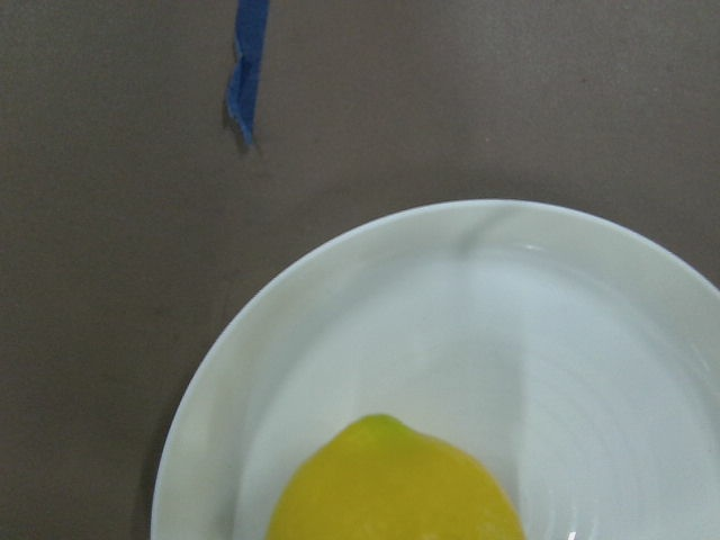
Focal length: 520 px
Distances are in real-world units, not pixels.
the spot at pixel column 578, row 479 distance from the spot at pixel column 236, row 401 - 10.3 centimeters.
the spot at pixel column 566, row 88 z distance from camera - 16.4 centimeters.
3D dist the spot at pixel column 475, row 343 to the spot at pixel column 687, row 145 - 9.2 centimeters.
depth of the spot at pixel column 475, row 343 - 15.6 centimeters.
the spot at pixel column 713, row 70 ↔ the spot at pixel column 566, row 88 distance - 4.8 centimeters.
